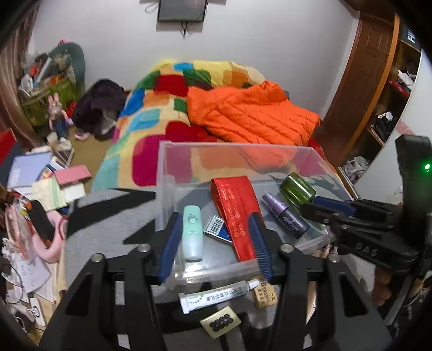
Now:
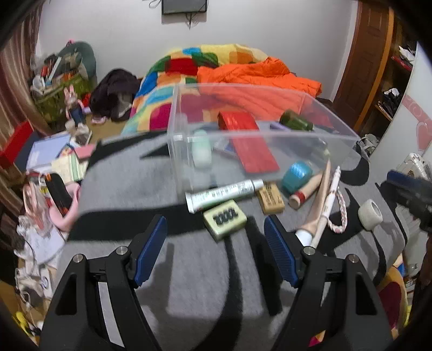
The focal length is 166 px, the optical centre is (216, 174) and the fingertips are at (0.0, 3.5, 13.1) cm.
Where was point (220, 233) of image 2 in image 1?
[217, 336]
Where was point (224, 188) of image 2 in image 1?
[219, 292]
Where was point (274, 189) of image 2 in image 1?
[269, 285]
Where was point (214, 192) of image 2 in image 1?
[209, 296]
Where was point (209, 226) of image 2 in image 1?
[206, 331]
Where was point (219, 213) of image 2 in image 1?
[215, 321]
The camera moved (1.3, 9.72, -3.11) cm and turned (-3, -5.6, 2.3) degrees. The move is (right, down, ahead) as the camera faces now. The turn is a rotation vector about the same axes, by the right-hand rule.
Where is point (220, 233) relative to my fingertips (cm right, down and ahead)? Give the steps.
In image 1: (217, 336)
Lens distortion: too large to triangulate
Depth ≈ 13.8 cm
Right of the camera ≈ 0.4 cm
Down from the camera ≈ 5.1 cm
Offset = (right, down, depth) - fingertips = (0.4, 5.1, 13.8) - (0.0, 3.5, 13.1) = (0.4, 1.6, 0.7) cm
Between the fingers? maybe
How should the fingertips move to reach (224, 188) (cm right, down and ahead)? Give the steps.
In image 1: (219, 292)
Lens distortion: too large to triangulate
Depth ≈ 17.4 cm
Right of the camera = (x - centre x) · depth / focal length = (224 - 216) · 17.4 / 166 = 0.8 cm
Down from the camera = (y - centre y) · depth / focal length = (188 - 174) · 17.4 / 166 = 1.5 cm
Offset = (right, down, depth) - fingertips = (0.8, 1.5, 17.4) - (0.0, 3.5, 13.1) = (0.8, -2.0, 4.3) cm
Between the fingers? no
